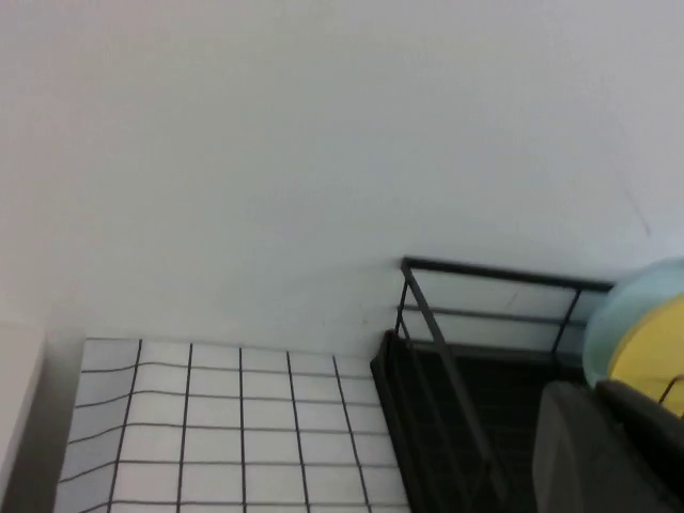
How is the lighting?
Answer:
The lighting is soft and somewhat dim, with a greyish cast on the wall.
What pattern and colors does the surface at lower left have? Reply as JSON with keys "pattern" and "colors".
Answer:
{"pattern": "grid", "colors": ["white", "black"]}
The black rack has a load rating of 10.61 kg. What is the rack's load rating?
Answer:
10.61 kg
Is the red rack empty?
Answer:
The rack is black, not red.
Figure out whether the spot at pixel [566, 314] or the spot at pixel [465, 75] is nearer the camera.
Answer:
The nearer to the camera, of the spot at pixel [465, 75] and the spot at pixel [566, 314], is the spot at pixel [465, 75].
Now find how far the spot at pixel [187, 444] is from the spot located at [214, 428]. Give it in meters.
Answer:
The Euclidean distance from the spot located at [214, 428] to the spot at pixel [187, 444] measures 0.027 metres.
